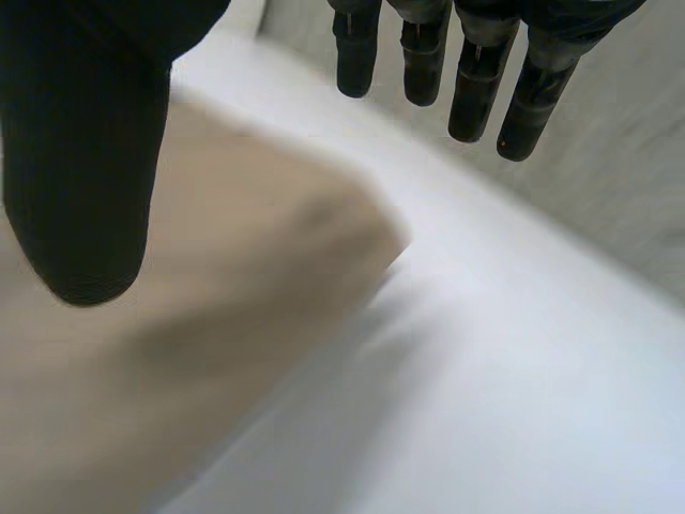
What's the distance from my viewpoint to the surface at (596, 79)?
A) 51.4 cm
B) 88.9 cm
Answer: A) 51.4 cm
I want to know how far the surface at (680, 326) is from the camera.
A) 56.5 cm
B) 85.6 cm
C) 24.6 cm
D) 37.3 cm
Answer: D) 37.3 cm
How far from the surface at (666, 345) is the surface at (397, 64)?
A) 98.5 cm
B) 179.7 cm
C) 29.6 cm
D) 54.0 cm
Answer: D) 54.0 cm
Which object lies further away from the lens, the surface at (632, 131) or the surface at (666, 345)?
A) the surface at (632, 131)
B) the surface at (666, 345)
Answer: A) the surface at (632, 131)
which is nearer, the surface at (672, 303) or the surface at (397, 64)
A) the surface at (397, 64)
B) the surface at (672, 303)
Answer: B) the surface at (672, 303)
